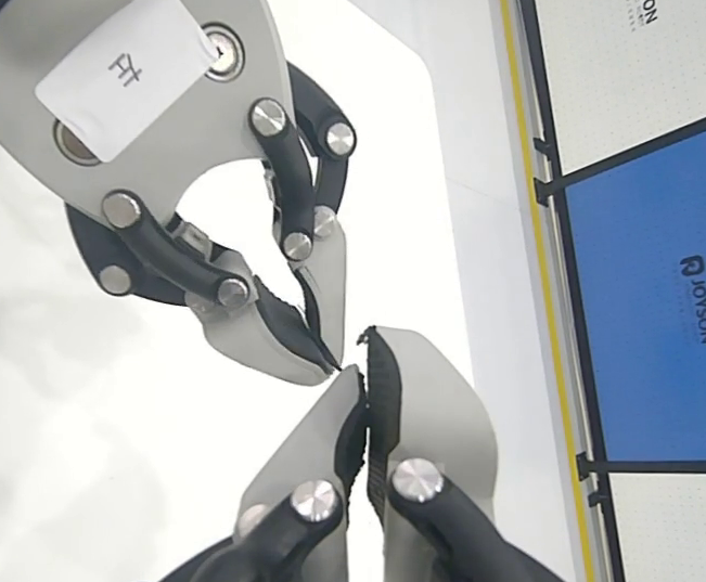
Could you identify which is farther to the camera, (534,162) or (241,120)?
(534,162)

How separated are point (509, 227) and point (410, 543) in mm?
1893

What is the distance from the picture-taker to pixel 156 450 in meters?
0.320

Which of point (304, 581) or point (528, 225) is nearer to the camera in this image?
point (304, 581)

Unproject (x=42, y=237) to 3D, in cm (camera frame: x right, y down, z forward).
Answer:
(-17.9, -2.7, 31.0)

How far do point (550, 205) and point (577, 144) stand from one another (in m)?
0.272

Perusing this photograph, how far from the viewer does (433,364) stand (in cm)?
10.5

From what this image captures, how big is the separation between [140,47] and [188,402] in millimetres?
258

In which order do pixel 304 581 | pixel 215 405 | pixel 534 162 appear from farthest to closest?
pixel 534 162
pixel 215 405
pixel 304 581

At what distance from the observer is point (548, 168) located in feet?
7.028

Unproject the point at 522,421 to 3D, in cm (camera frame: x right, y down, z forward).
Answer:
(60.9, 47.5, 163.4)

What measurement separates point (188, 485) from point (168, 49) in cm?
28.2

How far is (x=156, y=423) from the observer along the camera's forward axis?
1.062 feet

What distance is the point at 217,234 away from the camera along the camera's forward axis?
380 mm

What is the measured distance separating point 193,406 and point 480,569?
0.306 metres

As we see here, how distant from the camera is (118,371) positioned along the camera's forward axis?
31.7cm

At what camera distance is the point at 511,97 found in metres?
2.100

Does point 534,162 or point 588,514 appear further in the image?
point 534,162

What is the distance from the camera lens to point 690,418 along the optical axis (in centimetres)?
154.6

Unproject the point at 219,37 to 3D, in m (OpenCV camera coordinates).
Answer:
(-0.031, -0.060, 0.133)

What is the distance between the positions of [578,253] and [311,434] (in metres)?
2.122

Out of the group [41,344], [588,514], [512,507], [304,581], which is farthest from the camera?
[588,514]

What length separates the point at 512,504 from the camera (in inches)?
57.91
